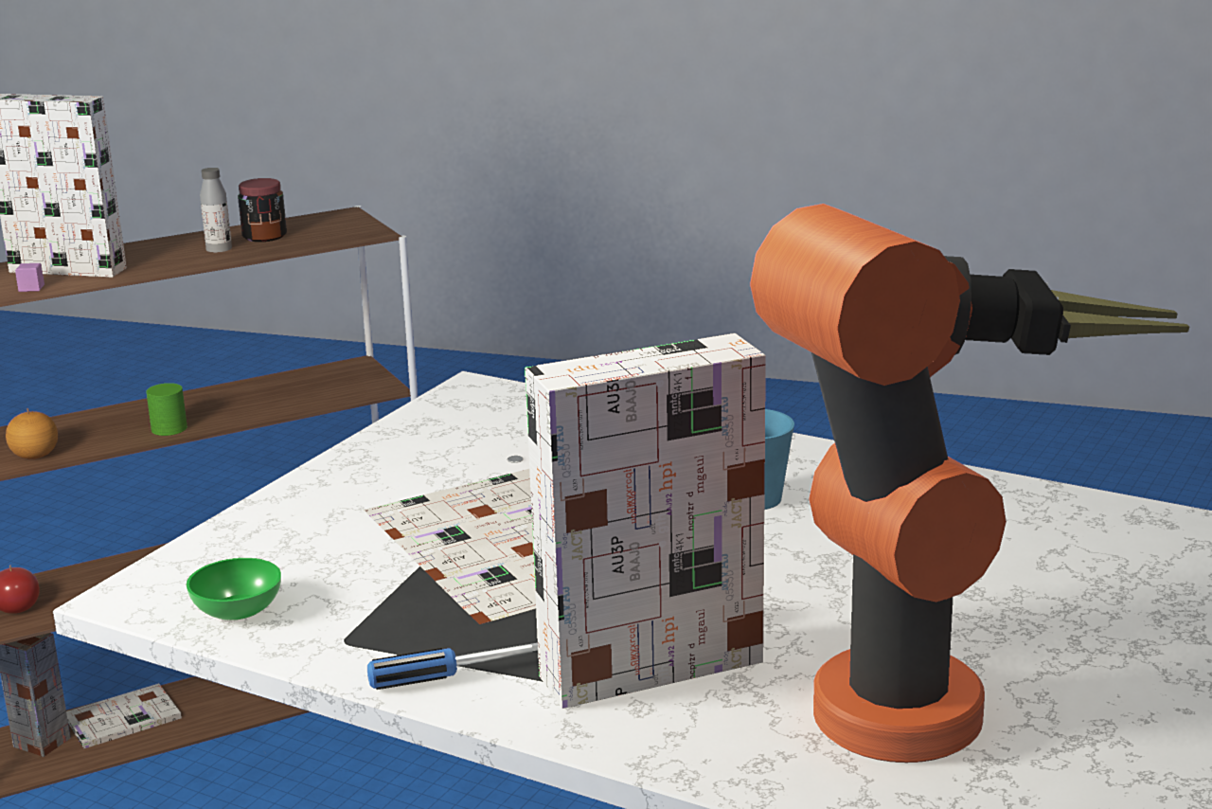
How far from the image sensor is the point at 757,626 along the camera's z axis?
1583 millimetres

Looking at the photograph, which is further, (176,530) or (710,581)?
(176,530)

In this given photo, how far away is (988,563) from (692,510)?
25.4 cm

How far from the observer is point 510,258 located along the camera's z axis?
4919 millimetres

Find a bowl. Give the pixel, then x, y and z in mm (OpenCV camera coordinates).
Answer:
(234, 587), at (-366, 181, 1746)

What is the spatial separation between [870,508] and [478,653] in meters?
0.406

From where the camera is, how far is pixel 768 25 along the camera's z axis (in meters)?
4.459

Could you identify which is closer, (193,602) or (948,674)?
(948,674)

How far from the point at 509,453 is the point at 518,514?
17.0 cm

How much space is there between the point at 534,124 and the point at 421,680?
3.327m

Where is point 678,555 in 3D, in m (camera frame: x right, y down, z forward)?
(0.062, 0.130, 1.525)

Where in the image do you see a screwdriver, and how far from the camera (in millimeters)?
(431, 665), 1573 millimeters

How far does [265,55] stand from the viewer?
4.920 meters

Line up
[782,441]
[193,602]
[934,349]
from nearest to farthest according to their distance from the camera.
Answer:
1. [934,349]
2. [193,602]
3. [782,441]

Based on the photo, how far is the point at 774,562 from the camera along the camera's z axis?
1785 mm

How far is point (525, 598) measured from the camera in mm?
1725

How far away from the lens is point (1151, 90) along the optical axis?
166.71 inches

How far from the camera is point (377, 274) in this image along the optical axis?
5.068m

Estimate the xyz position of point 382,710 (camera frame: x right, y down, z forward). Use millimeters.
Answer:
(-196, 267, 1550)
